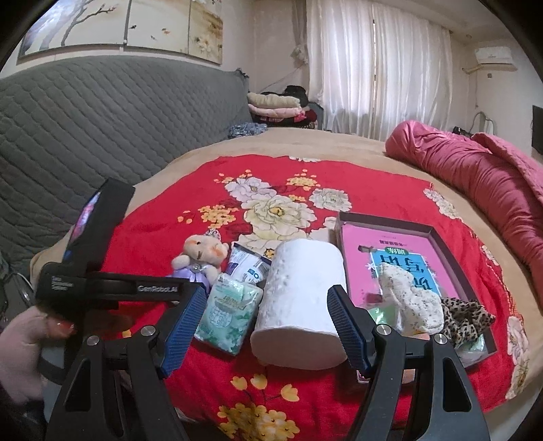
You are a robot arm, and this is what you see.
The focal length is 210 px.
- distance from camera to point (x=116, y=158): 0.564 metres
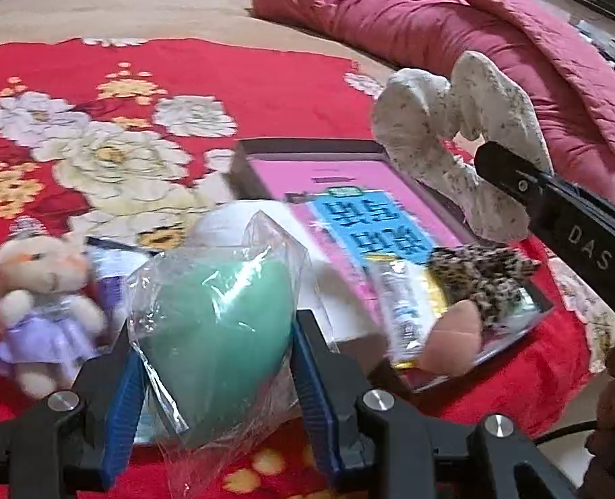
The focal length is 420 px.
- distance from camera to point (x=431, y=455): 0.068 metres
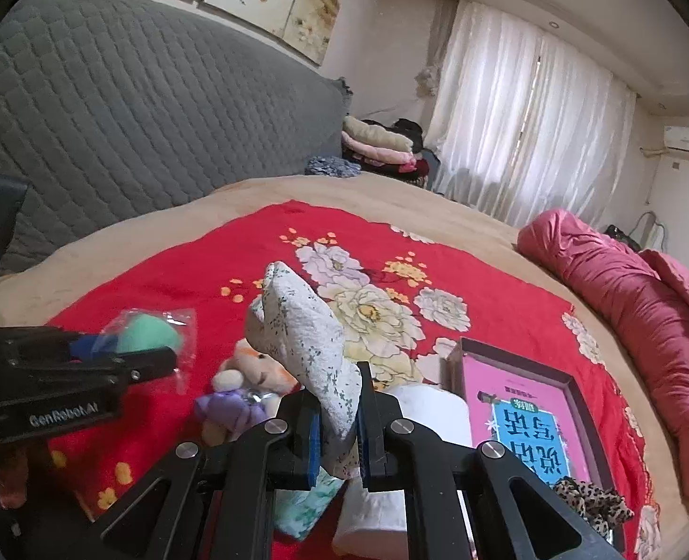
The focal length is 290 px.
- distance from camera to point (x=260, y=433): 0.072 metres
